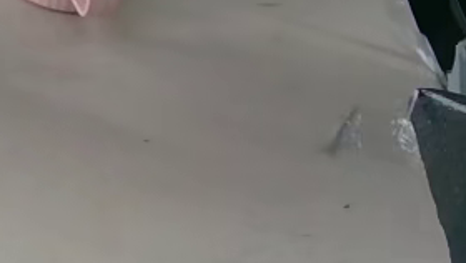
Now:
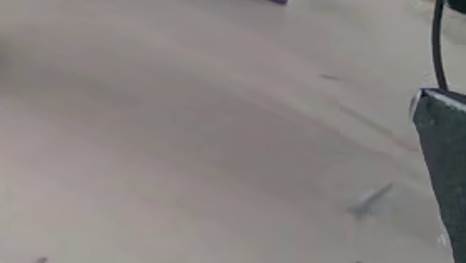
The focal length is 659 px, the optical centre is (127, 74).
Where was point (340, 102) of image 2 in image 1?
[284, 30]
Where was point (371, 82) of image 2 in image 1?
[307, 1]
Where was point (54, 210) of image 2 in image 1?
[31, 227]
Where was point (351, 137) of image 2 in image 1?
[305, 67]
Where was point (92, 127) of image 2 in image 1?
[45, 118]
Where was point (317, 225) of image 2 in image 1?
[298, 174]
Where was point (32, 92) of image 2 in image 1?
out of view
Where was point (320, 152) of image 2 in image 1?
[280, 91]
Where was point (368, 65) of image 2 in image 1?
out of view
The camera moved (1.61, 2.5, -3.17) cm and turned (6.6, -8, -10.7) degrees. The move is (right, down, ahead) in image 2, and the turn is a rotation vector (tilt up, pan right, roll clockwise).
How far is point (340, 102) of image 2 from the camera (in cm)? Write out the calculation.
Same point in image 1: (284, 30)
Lens distortion: small
Without the rotation = (284, 30) rotated by (-6.6, 8, 10.7) degrees = (384, 146)
Parallax in x = 384 − 340 = 44 px
Pixels from centre = 384 − 127 = 257 px
Depth = (focal length × move right − pixels from centre × move ahead) / parallax = (659 × 1.61 − 257 × (-3.17)) / 44 = (1060.99 − (-814.69)) / 44 = 1875.68 / 44 = 42.6 cm
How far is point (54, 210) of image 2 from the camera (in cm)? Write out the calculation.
Same point in image 1: (31, 227)
Lens distortion: small
Without the rotation = (31, 227) rotated by (-6.6, 8, 10.7) degrees = (87, 294)
Parallax in y = 294 − 210 = 84 px
Pixels from centre = 294 − 74 = 220 px
Depth = (focal length × move down − pixels from centre × move ahead) / parallax = (659 × 2.5 − 220 × (-3.17)) / 84 = (1647.5 − (-697.4)) / 84 = 2344.9 / 84 = 27.9 cm
